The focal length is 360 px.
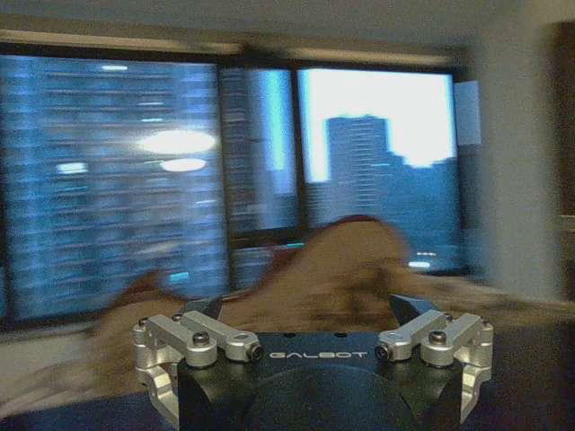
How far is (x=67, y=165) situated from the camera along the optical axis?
2.023 m

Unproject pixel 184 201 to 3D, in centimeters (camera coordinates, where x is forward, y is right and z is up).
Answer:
(219.8, -64.6, 11.2)

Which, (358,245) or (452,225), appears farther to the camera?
(452,225)

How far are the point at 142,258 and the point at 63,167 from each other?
0.676m

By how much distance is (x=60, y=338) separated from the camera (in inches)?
76.79

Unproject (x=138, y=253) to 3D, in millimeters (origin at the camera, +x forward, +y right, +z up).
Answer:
(2136, -905, -205)

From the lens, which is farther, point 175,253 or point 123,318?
point 175,253

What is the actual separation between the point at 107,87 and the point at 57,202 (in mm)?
729

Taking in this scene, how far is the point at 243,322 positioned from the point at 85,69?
5.673ft

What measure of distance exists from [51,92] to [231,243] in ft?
4.359

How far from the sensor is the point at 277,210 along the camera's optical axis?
232.2 cm

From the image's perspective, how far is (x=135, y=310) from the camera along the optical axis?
4.826 ft

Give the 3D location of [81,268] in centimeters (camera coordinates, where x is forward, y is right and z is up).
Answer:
(205.9, -120.9, -28.7)

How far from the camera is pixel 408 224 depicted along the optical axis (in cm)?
261.8

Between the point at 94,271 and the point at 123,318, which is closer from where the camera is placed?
the point at 123,318

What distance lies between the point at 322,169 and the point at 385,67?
0.895m

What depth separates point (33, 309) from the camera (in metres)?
1.995

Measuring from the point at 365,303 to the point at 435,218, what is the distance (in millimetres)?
1438

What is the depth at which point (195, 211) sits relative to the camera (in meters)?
2.207

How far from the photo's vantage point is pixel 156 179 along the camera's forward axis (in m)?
2.154

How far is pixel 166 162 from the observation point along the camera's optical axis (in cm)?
216.5
